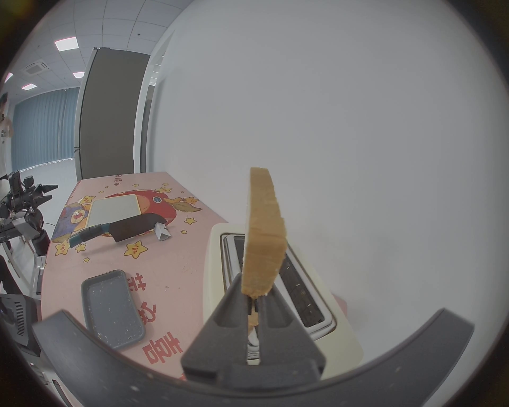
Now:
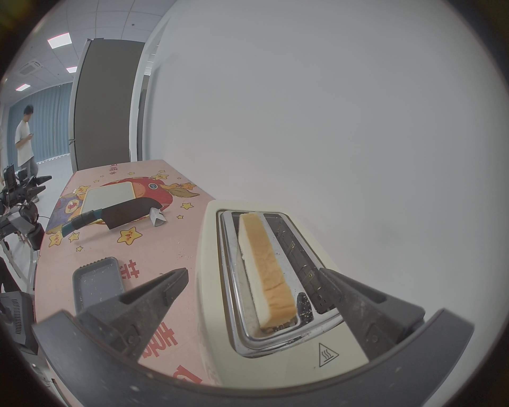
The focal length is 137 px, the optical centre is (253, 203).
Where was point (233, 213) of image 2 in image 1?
[235, 237]
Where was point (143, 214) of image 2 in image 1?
[148, 229]
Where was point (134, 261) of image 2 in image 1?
[140, 274]
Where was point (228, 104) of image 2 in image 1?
[230, 124]
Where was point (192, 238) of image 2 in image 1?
[196, 253]
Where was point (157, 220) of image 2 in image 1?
[162, 235]
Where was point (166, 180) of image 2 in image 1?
[170, 194]
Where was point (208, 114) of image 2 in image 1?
[211, 132]
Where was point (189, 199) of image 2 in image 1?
[192, 214]
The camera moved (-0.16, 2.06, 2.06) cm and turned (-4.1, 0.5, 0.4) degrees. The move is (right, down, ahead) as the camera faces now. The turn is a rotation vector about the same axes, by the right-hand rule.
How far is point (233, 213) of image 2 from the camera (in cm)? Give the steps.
Same point in image 1: (235, 237)
Lens distortion: small
Corrected for the turn = (235, 237) rotated by (4.1, -0.5, -0.4) degrees = (234, 227)
Parallax in y = 227 - 213 = 14 px
Pixels from centre = 227 - 203 = 24 px
Depth = (focal length · move down - pixels from centre · move ahead) / parallax = (137 · 2.06 - 24 · 2.06) / 14 = (282.22 - 49.44) / 14 = 232.78 / 14 = 16.6 cm
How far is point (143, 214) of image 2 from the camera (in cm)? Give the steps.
Same point in image 1: (148, 229)
Lens distortion: too large to triangulate
Estimated depth ≈ 30.6 cm
